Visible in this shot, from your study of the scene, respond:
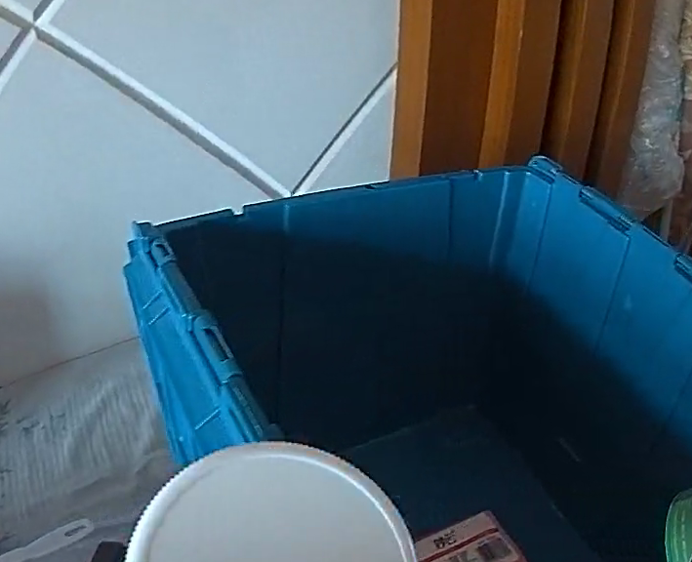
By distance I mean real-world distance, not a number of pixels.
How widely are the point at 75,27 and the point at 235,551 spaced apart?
0.638 m

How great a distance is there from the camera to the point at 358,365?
1.953 feet

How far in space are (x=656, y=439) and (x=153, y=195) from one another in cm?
61.9

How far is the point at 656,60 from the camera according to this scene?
0.976 metres

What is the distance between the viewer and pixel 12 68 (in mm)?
538

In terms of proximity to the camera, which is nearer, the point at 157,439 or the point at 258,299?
the point at 258,299

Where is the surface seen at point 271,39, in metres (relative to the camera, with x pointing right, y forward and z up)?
(-0.081, 0.709, 0.306)

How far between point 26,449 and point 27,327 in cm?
16.2

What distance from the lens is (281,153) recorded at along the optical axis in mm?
801

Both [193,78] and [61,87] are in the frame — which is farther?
[193,78]

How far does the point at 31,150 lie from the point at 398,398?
0.492m

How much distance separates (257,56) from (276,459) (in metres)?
0.704

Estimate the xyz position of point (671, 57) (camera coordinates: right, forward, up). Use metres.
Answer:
(0.638, 0.991, 0.461)

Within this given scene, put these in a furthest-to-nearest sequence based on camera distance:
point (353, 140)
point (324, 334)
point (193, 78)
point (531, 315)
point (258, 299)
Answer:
1. point (353, 140)
2. point (193, 78)
3. point (531, 315)
4. point (324, 334)
5. point (258, 299)

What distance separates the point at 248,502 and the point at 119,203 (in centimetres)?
67.7

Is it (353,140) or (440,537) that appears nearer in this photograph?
(440,537)

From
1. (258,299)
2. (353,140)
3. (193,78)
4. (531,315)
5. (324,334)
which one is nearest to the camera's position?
(258,299)

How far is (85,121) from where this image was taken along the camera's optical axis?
61.9cm

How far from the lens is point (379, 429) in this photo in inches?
25.83

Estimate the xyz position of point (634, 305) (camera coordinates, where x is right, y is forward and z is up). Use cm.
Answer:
(26.2, 49.9, -1.1)

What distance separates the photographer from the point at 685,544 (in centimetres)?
13.5

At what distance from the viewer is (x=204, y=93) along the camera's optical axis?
0.692 metres

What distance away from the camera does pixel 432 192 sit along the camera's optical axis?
544 millimetres
